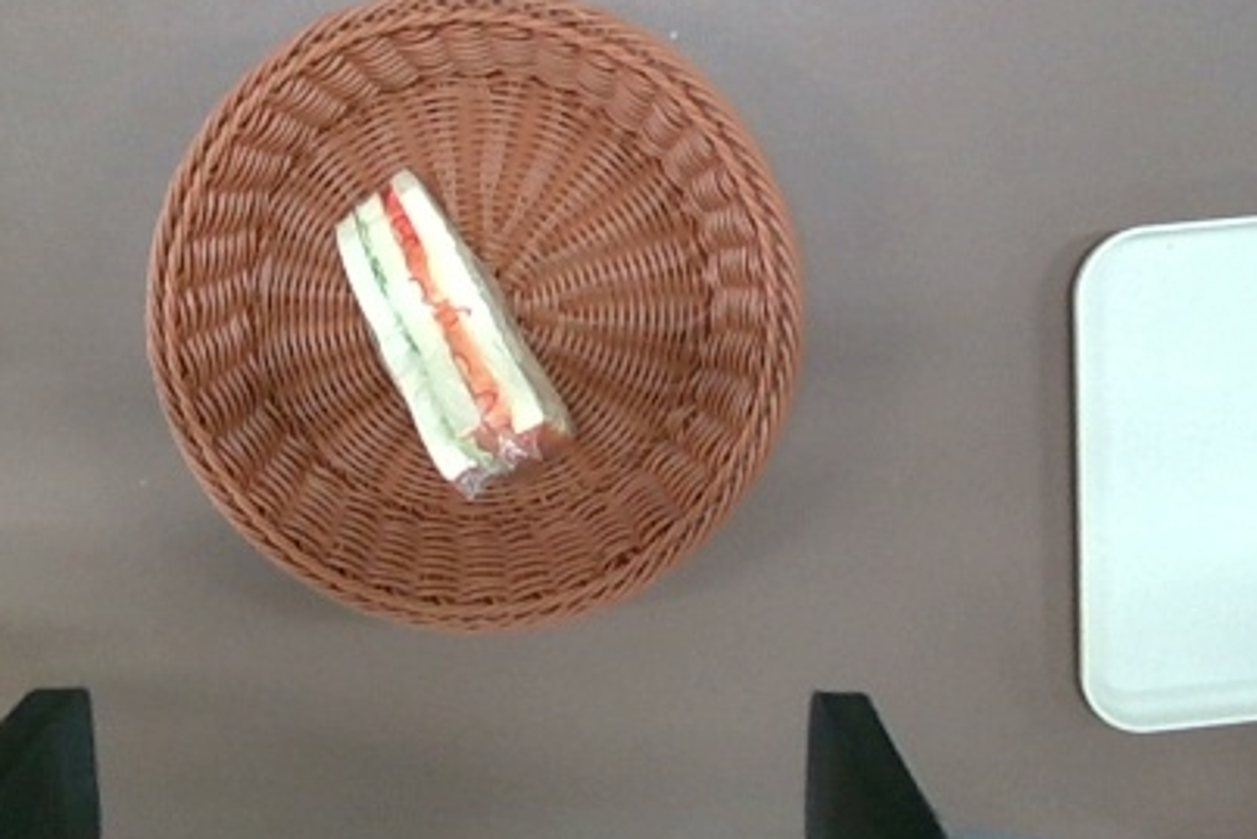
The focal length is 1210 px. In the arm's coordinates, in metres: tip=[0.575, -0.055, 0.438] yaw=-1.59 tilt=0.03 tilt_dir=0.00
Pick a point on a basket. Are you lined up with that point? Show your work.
Basket: pixel (247, 403)
Going straight down, the gripper lands at: (519, 321)
Offset right in the image: about -0.131 m
Offset up in the image: about -0.044 m
Image right, in the arm's axes = (cos(yaw), sin(yaw)) = (cos(-1.59), sin(-1.59)) = (-0.019, -1.000)
Image up, in the arm's axes = (-sin(yaw), cos(yaw)) = (1.000, -0.019)
Move = offset right * image right + offset up * image up = -0.131 * (-0.019, -1.000) + (-0.044) * (1.000, -0.019) = (-0.042, 0.132) m
Goal = tip + move = (0.575, -0.055) + (-0.042, 0.132) = (0.533, 0.077) m
Distance to move = sqrt((-0.042)^2 + 0.132^2) = 0.139 m
Lined up (within 0.02 m)? 0.139 >= 0.02, so no
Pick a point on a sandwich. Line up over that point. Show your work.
Sandwich: pixel (447, 338)
Going straight down, the gripper lands at: (519, 321)
Offset right in the image: about -0.029 m
Offset up in the image: about -0.002 m
Image right, in the arm's axes = (cos(yaw), sin(yaw)) = (cos(-1.59), sin(-1.59)) = (-0.019, -1.000)
Image up, in the arm's axes = (-sin(yaw), cos(yaw)) = (1.000, -0.019)
Move = offset right * image right + offset up * image up = -0.029 * (-0.019, -1.000) + (-0.002) * (1.000, -0.019) = (-0.001, 0.029) m
Goal = tip + move = (0.575, -0.055) + (-0.001, 0.029) = (0.574, -0.026) m
Distance to move = sqrt((-0.001)^2 + 0.029^2) = 0.029 m
Lined up already (within 0.02 m)? 0.029 >= 0.02, so no
